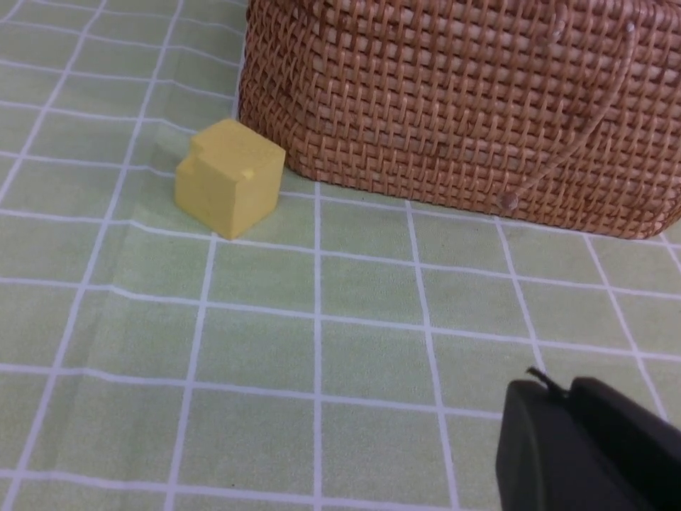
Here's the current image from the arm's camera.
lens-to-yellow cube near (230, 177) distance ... 278 mm
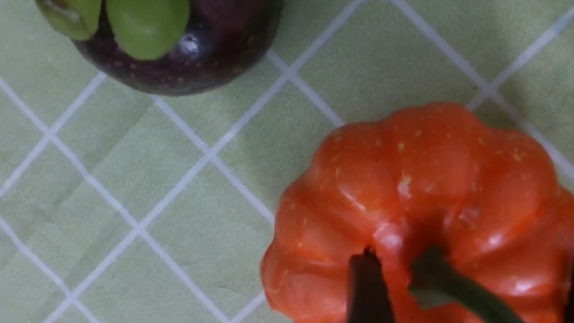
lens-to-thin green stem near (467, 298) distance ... 117 mm
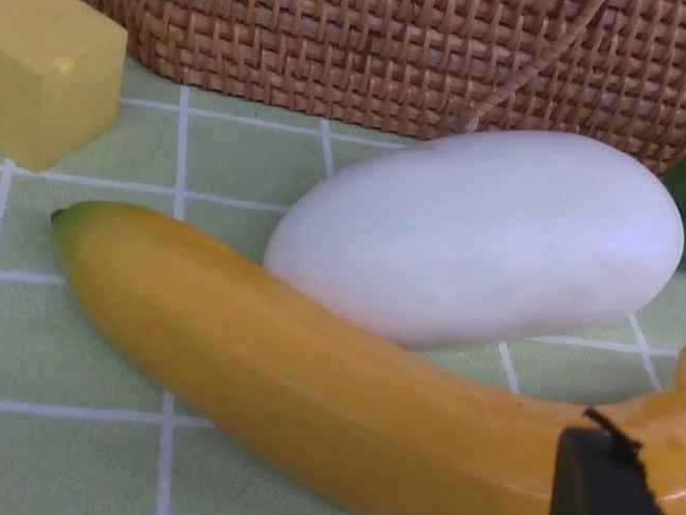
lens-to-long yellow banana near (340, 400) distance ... 213 mm
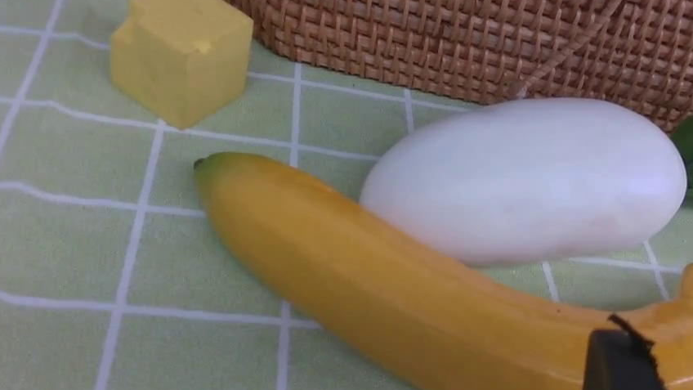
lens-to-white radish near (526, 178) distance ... 243 mm
